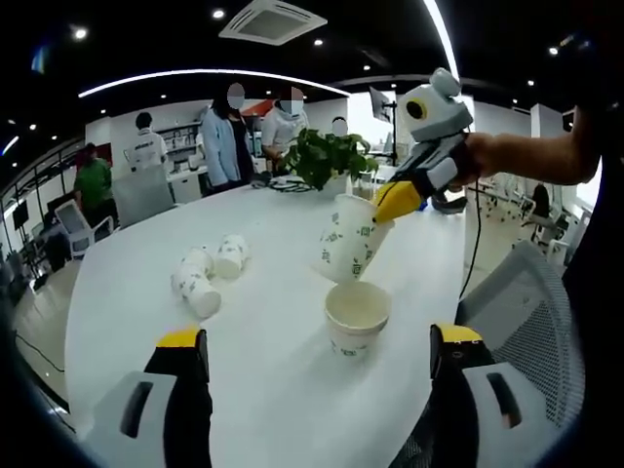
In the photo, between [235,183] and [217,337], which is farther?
[235,183]

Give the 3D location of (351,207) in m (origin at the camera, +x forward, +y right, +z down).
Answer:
(0.195, 0.033, -0.025)

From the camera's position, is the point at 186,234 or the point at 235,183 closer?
the point at 186,234

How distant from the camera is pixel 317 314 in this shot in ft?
1.044

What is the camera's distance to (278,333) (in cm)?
28.1

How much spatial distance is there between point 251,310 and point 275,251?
0.654 feet

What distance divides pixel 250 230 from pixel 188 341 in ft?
1.858

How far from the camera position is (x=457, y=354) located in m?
0.062

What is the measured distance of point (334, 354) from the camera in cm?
24.7

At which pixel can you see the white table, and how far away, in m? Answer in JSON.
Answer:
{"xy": [263, 380], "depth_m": 0.208}

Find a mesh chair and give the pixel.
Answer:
(521, 313)

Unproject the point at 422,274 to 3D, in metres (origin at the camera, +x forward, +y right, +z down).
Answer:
(0.395, 0.226, 0.088)

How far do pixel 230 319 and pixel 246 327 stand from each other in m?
0.035

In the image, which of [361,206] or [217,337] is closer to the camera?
[361,206]

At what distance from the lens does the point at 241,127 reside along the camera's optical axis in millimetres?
1426

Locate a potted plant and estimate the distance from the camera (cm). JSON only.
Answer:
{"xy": [327, 158], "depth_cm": 73.7}

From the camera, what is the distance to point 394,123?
2.002 m

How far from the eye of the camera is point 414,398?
170 millimetres

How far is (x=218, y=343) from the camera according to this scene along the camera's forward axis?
25.4 cm

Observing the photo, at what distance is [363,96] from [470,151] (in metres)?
6.403
